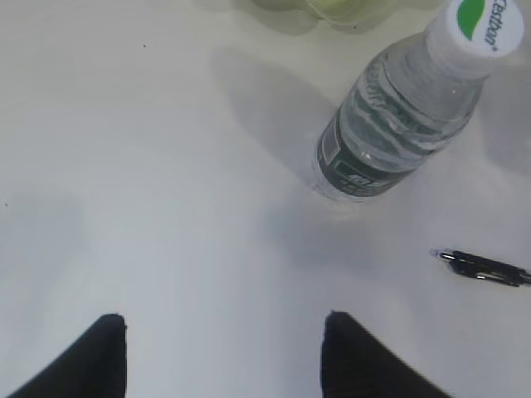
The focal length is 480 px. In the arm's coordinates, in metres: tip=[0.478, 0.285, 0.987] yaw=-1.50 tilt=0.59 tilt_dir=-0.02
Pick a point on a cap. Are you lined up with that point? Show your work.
Cap: at (473, 33)
Spot straight below the gripper: (201, 334)
Gap right in the picture ≈ 0.097 m
Gap up in the picture ≈ 0.116 m
Picture right, in the arm's axes = (cos(yaw), sin(yaw)) = (cos(-1.50), sin(-1.50)) = (0.071, -0.997)
Picture up, in the arm's axes = (-sin(yaw), cos(yaw)) = (0.997, 0.071)
Move = gap right × picture right + gap up × picture up = 0.097 × (0.071, -0.997) + 0.116 × (0.997, 0.071) = (0.123, -0.088) m
Target = tip + move = (0.478, 0.285) + (0.123, -0.088) = (0.601, 0.197) m
Length of the move = √(0.123² + (-0.088)²) = 0.151 m
Lined up (within 0.02 m)? 0.151 ≥ 0.02, so no
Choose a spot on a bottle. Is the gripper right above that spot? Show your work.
Bottle: at (414, 99)
Spot straight below the gripper: (201, 334)
Gap right in the picture ≈ 0.092 m
Gap up in the picture ≈ 0.109 m
Picture right, in the arm's axes = (cos(yaw), sin(yaw)) = (cos(-1.50), sin(-1.50)) = (0.071, -0.997)
Picture up, in the arm's axes = (-sin(yaw), cos(yaw)) = (0.997, 0.071)
Move = gap right × picture right + gap up × picture up = 0.092 × (0.071, -0.997) + 0.109 × (0.997, 0.071) = (0.115, -0.084) m
Target = tip + move = (0.478, 0.285) + (0.115, -0.084) = (0.593, 0.201) m
Length of the move = √(0.115² + (-0.084)²) = 0.142 m
Lined up (within 0.02 m)? 0.142 ≥ 0.02, so no
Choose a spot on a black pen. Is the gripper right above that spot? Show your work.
Black pen: at (473, 266)
Spot straight below the gripper: (201, 334)
Gap right in the picture ≈ 0.189 m
Gap up in the picture ≈ 0.049 m
Picture right, in the arm's axes = (cos(yaw), sin(yaw)) = (cos(-1.50), sin(-1.50)) = (0.071, -0.997)
Picture up, in the arm's axes = (-sin(yaw), cos(yaw)) = (0.997, 0.071)
Move = gap right × picture right + gap up × picture up = 0.189 × (0.071, -0.997) + 0.049 × (0.997, 0.071) = (0.062, -0.185) m
Target = tip + move = (0.478, 0.285) + (0.062, -0.185) = (0.540, 0.100) m
Length of the move = √(0.062² + (-0.185)²) = 0.195 m
Lined up (within 0.02 m)? 0.195 ≥ 0.02, so no
